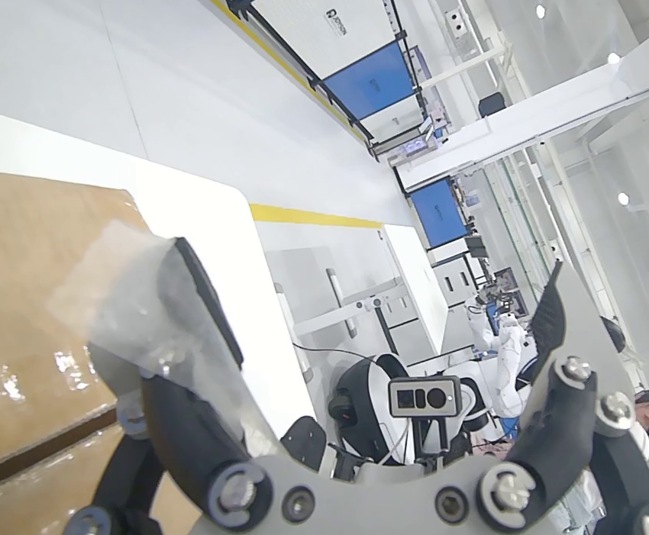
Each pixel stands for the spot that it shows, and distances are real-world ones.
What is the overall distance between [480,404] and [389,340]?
137.1 cm

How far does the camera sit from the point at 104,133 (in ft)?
4.144

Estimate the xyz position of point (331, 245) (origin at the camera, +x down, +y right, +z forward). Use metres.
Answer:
(-0.178, 0.067, 2.921)

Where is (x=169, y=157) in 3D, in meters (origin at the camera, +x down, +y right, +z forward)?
(-0.444, -0.621, 1.522)

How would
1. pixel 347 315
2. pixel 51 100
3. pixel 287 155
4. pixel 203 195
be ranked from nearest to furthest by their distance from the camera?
pixel 203 195 → pixel 51 100 → pixel 347 315 → pixel 287 155

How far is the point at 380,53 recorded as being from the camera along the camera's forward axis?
368.5cm

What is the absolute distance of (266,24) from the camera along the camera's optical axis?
2.896m

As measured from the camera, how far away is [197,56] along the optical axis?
6.572 ft

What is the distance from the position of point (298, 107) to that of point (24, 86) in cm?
254.1

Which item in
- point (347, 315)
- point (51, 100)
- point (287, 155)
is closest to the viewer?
point (51, 100)

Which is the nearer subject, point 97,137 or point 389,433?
point 97,137

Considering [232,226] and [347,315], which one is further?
[347,315]

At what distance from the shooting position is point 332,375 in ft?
6.710

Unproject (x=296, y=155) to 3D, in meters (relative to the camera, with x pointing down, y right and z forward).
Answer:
(-0.891, -0.215, 2.897)

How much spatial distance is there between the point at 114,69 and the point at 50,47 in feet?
0.834

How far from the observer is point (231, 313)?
54.2 centimetres

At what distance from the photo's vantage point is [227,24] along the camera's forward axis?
2.501 meters

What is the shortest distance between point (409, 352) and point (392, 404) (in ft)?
9.431

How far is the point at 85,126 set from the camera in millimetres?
1201

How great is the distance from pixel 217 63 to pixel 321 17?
1.338 meters

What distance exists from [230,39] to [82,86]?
1.560 m

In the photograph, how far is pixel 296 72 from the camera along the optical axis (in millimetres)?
3612

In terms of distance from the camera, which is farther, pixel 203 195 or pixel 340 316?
pixel 340 316
